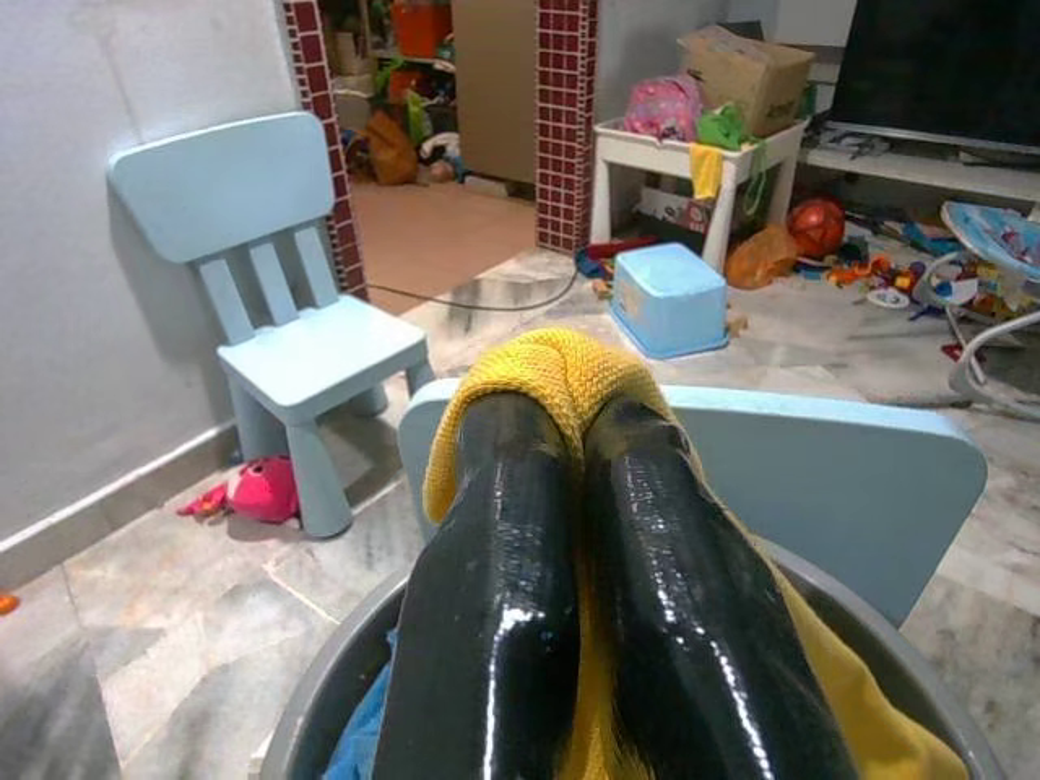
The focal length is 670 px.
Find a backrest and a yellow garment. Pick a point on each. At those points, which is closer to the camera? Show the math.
Backrest: at (865, 488), depth ≈ 42.1 cm
Yellow garment: at (706, 158), depth ≈ 170.7 cm
Compare the depths: 42.1 < 170.7
Answer: backrest
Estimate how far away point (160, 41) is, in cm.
100.9
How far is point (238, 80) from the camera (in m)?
1.11
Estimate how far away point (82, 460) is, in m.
1.10
